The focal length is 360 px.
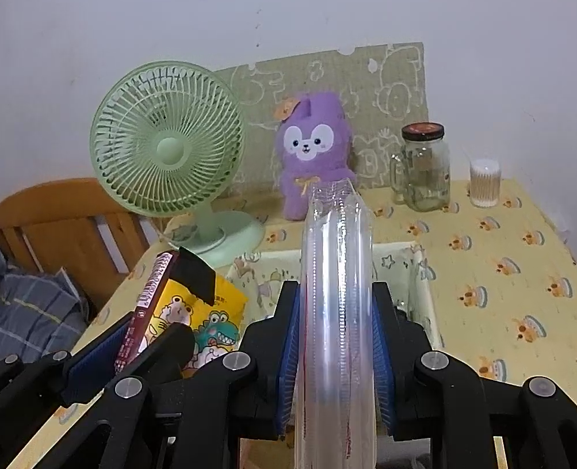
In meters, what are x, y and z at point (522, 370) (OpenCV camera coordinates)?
(0.222, 0.141, 0.274)

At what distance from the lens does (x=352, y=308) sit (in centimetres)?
10.3

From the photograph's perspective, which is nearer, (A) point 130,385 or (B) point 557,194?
(A) point 130,385

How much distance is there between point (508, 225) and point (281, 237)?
0.378 metres

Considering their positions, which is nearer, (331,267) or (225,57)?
(331,267)

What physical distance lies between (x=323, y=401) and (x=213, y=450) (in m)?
0.048

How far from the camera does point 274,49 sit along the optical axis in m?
0.590

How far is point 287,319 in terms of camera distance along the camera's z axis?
0.329 ft

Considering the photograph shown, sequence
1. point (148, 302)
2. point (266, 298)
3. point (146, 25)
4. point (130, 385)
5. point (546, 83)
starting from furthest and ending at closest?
point (146, 25) → point (546, 83) → point (266, 298) → point (148, 302) → point (130, 385)

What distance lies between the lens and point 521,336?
0.306 metres

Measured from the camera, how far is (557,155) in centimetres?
57.0

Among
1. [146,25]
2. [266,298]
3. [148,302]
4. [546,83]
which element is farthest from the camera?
[146,25]

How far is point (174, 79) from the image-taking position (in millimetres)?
401

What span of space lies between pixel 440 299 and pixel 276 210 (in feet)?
1.250

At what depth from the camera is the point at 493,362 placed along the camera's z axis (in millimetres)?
294

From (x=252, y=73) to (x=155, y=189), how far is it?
12.54 inches

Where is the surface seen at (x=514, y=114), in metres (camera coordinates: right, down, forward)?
(0.432, -0.228, 0.555)

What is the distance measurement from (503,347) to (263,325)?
0.319m

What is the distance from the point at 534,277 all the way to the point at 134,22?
84.5 cm

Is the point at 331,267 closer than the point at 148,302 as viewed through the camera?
Yes

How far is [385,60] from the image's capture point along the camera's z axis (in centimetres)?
56.3

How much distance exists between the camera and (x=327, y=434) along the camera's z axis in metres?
0.091

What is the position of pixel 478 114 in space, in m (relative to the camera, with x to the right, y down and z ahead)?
(0.357, -0.225, 0.573)
